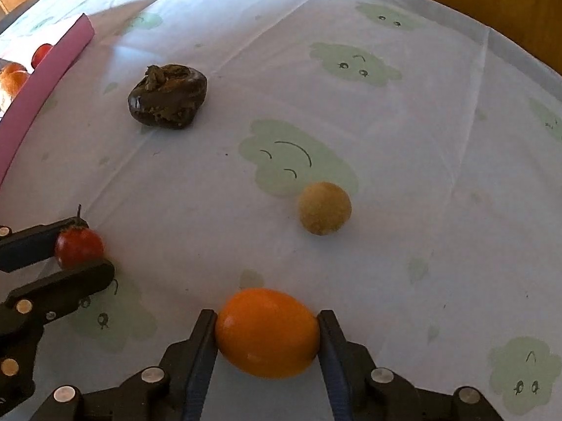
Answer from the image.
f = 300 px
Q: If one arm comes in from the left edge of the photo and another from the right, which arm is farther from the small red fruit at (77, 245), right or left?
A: right
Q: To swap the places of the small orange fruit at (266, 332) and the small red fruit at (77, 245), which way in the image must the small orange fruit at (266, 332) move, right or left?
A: left
